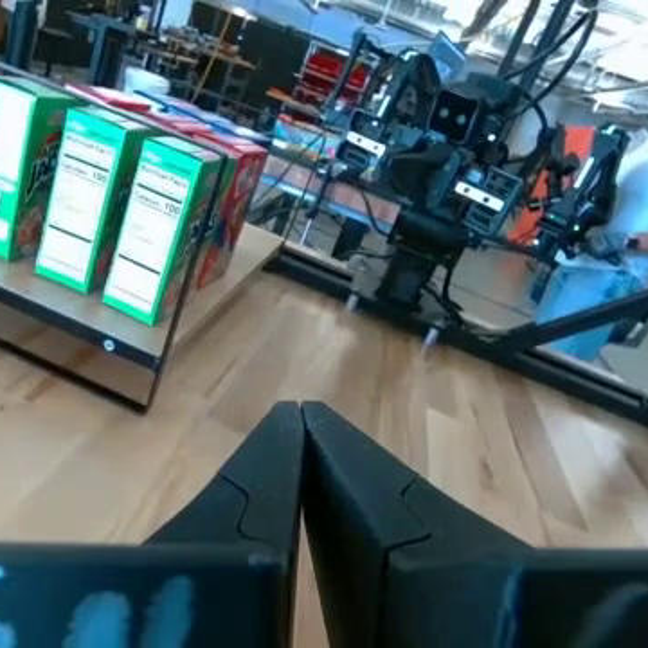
Give me the width of the green box located at (173,182), please. -> 5.1 cm
The red box located at (245,153) vs the green box located at (173,182), which is nearer the lens? -> The green box
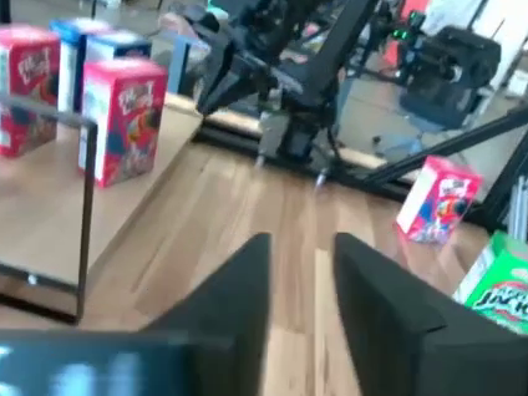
Give me the width of the red box located at (443,192), please. -> 8.2 cm
The red box located at (443,192) vs the green cereal box located at (518,284), which is nearer the lens? -> The green cereal box
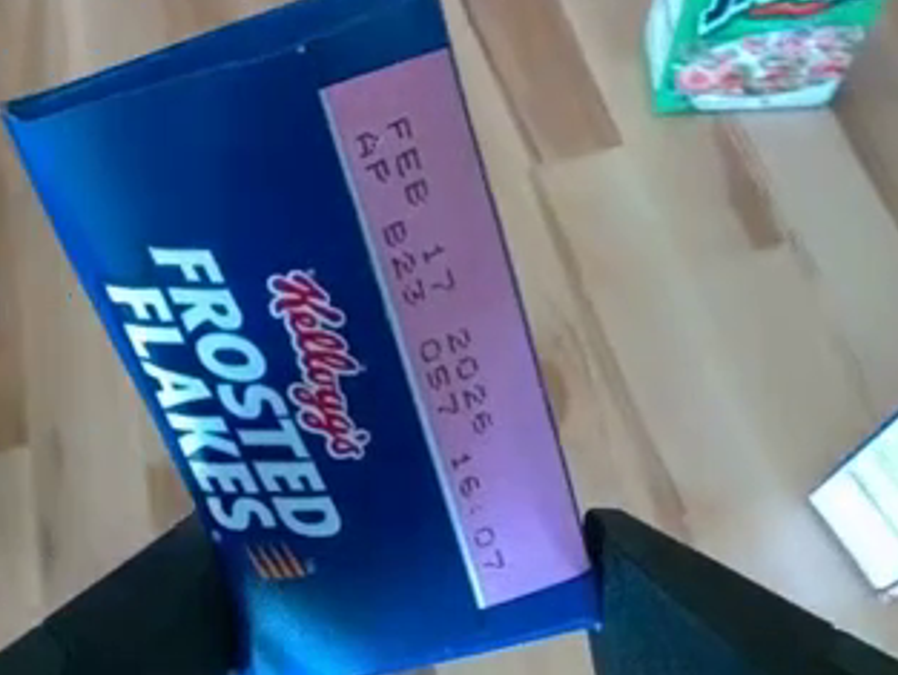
Give me the width of the blue cereal box located at (256,168), please. -> 3.8 cm
